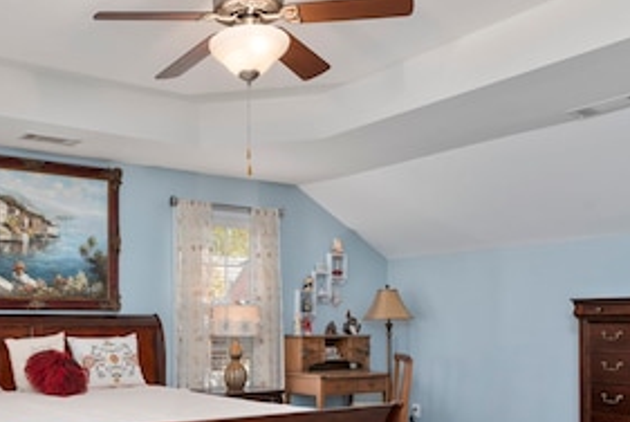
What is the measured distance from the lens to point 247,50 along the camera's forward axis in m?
2.97

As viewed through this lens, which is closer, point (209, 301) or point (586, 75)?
point (586, 75)

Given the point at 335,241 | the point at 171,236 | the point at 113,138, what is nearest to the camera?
the point at 113,138

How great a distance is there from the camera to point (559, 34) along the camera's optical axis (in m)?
3.88

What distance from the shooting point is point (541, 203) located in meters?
5.87

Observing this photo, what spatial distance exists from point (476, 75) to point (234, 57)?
1704 millimetres

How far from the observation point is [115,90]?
4807mm

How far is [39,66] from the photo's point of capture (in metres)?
4.33

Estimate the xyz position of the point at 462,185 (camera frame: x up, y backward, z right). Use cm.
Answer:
(17, -599, 111)

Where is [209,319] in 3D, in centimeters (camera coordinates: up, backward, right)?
(-91, -581, -89)

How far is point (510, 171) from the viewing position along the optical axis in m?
5.64

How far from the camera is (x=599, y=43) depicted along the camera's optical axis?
3.74m

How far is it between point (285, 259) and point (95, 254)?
77.4 inches

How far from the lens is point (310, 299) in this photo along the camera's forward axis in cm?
671

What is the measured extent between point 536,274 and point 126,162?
3528 mm

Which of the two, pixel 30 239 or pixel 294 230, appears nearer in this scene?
pixel 30 239

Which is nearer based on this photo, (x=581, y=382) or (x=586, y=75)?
(x=586, y=75)

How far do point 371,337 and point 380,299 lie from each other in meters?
0.61

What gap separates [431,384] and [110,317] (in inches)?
129

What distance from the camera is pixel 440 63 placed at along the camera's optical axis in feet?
14.5

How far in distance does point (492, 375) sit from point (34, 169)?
168 inches

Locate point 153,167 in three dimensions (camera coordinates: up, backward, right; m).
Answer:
(0.36, -5.79, -1.35)

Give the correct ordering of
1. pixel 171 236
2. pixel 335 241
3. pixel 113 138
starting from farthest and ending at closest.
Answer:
pixel 335 241
pixel 171 236
pixel 113 138
